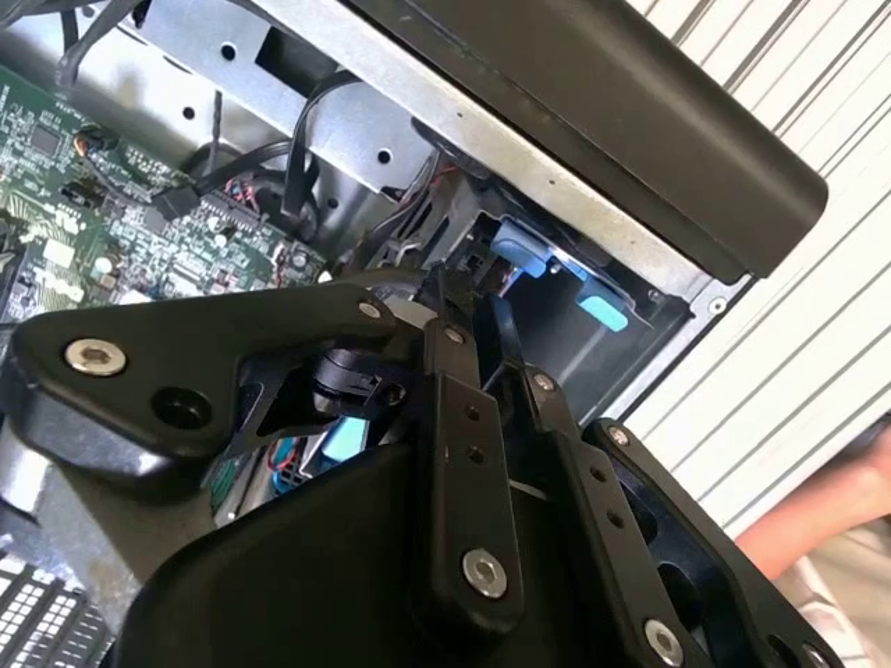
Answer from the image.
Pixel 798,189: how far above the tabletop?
about 16.3 cm
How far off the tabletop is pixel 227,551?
about 25.9 cm
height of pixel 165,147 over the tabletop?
about 0.0 cm
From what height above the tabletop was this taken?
about 30.3 cm
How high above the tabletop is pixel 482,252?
about 14.7 cm
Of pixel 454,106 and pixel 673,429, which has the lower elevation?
pixel 673,429
